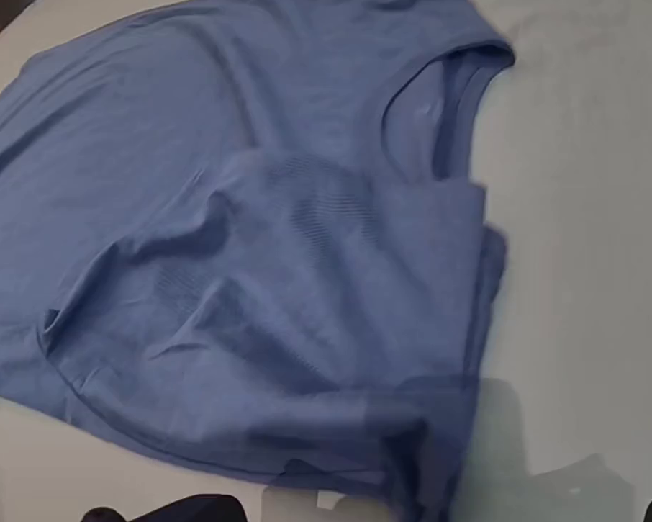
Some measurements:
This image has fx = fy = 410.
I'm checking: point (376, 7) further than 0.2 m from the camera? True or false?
True
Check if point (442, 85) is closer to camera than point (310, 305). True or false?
False
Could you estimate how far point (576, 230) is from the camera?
Roughly 0.196 m
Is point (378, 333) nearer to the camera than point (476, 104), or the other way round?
Point (378, 333)
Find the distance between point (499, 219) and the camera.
Roughly 0.207 m
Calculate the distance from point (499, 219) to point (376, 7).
Roughly 0.289 m
